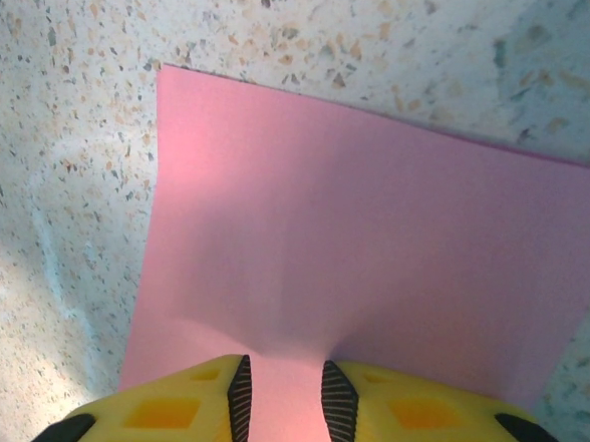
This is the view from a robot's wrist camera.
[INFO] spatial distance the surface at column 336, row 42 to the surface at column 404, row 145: 2.1 cm
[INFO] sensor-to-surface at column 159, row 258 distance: 11.5 cm
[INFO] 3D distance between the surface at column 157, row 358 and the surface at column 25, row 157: 8.9 cm
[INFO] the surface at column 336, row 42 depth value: 6.8 cm
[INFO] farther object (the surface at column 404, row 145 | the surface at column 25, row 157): the surface at column 25, row 157
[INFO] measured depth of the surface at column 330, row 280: 8.3 cm
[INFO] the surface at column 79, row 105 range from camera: 11.5 cm
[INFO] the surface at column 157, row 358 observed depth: 13.3 cm
